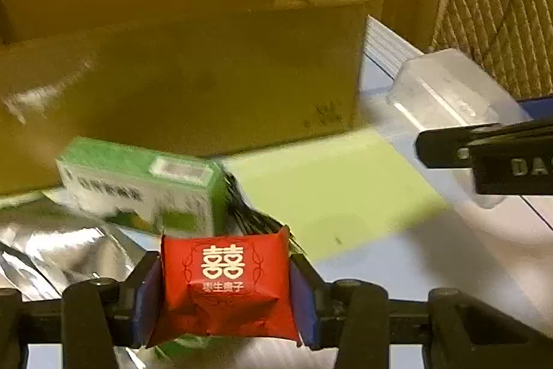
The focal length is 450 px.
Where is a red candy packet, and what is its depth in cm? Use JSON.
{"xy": [225, 281], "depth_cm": 13.2}
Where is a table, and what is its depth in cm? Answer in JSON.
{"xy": [352, 185], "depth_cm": 34.9}
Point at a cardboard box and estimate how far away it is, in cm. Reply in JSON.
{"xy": [159, 82], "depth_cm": 31.5}
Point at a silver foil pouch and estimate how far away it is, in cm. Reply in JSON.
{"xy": [56, 251], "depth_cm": 24.6}
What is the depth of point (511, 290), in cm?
25.7
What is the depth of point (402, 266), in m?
0.283
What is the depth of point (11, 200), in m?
0.337
